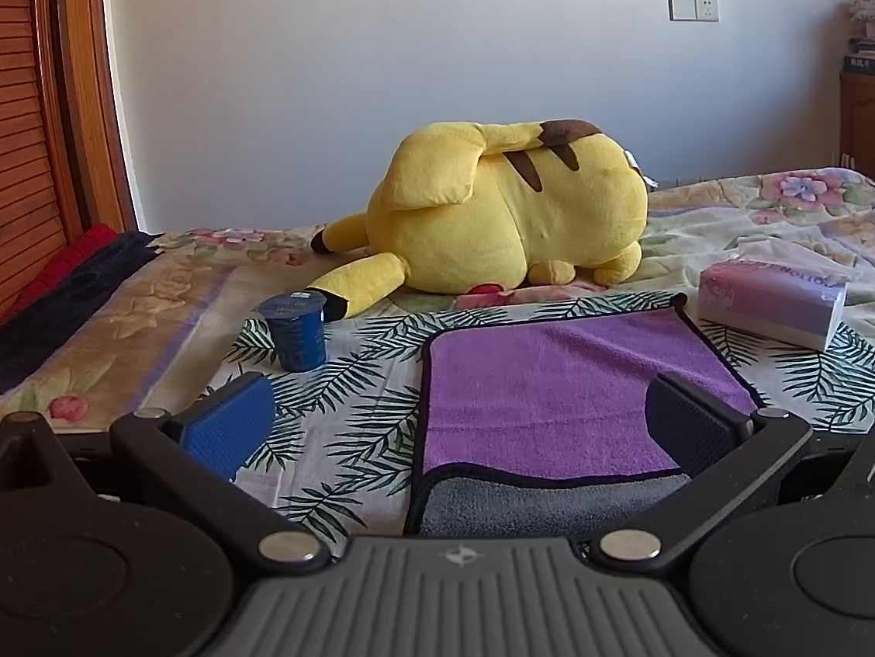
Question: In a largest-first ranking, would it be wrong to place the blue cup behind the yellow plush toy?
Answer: no

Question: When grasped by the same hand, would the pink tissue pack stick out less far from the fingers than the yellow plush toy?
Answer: yes

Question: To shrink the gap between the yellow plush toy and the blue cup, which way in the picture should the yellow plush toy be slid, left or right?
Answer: left

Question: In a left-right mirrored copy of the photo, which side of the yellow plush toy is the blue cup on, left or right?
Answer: right

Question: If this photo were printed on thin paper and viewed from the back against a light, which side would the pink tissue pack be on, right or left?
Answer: left

